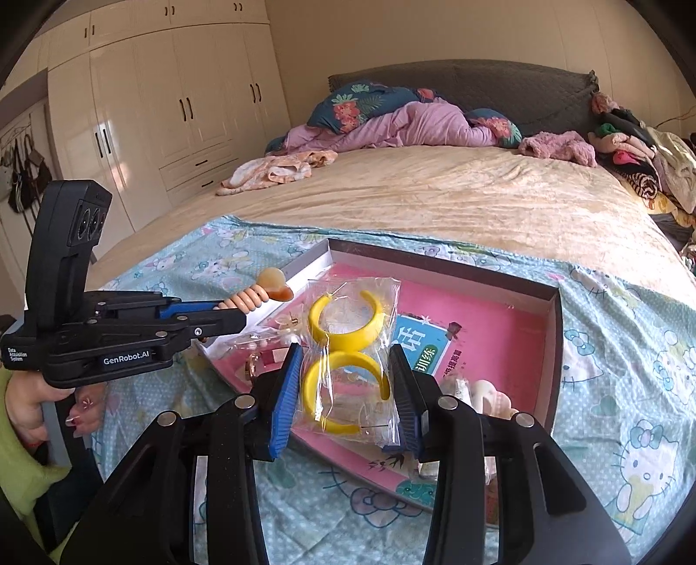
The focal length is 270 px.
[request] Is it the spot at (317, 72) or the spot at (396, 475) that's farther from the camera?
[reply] the spot at (317, 72)
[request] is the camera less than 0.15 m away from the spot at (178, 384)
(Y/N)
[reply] N
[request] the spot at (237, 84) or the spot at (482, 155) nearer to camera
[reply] the spot at (482, 155)
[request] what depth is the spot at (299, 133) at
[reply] 1.266 m
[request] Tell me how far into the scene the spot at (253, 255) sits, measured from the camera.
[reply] 0.447 m
